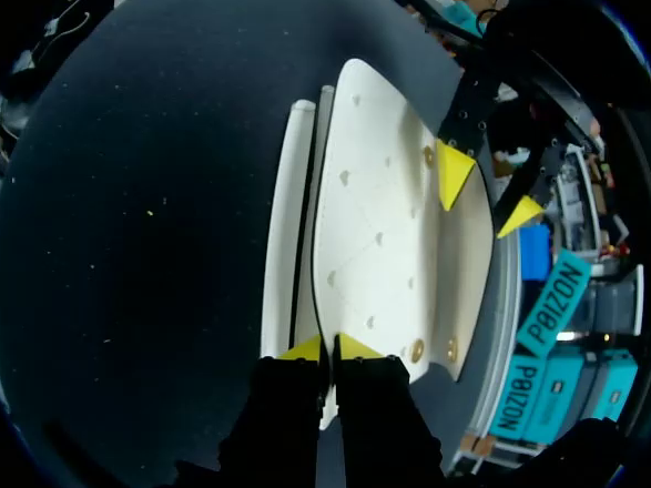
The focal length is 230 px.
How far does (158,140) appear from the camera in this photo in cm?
10.1

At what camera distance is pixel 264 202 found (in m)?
0.14

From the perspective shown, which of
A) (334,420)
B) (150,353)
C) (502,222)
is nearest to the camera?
(150,353)

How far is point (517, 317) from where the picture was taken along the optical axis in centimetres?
58.0

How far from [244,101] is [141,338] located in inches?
6.26

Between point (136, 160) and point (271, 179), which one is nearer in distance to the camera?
point (136, 160)

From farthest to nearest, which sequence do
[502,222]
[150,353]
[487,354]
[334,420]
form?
1. [487,354]
2. [334,420]
3. [502,222]
4. [150,353]

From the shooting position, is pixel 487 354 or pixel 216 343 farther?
pixel 487 354

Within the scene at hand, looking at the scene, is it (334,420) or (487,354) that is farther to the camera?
(487,354)

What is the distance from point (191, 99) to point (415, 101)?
0.27 meters

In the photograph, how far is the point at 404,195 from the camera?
0.15 metres

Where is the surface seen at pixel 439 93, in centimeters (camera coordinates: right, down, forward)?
(19.4, -25.9, 30.8)

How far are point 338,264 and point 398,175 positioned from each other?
7.4 cm

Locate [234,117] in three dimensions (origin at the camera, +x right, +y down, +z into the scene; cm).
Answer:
(-5.9, -8.2, 12.8)

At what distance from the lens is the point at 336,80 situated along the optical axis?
0.18m

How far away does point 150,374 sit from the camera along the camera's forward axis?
0.09 m

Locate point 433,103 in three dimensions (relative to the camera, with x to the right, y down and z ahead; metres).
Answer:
(0.162, -0.214, 0.284)

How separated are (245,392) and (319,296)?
84 millimetres

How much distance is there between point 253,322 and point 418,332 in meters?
0.12

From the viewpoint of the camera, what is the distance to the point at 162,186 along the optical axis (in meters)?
0.10

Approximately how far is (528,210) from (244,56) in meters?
0.24

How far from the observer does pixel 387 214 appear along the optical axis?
0.447 ft

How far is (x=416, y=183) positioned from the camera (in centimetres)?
15.5
